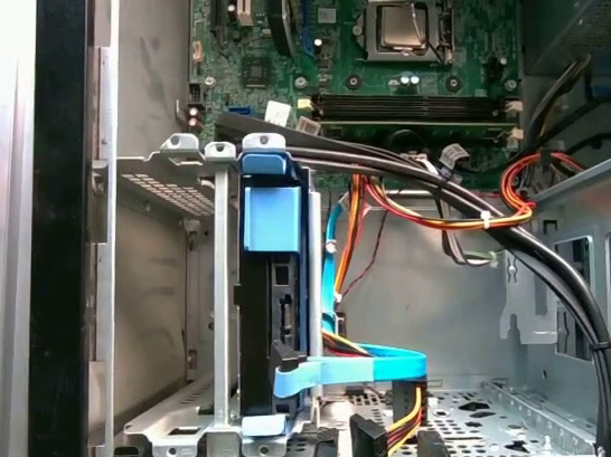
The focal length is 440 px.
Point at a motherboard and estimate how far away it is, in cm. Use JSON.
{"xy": [404, 77], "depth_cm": 32.1}
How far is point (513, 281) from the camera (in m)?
0.281
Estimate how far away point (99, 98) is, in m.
0.167
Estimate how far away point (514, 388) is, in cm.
33.1
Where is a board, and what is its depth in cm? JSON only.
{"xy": [235, 60], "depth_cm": 32.2}
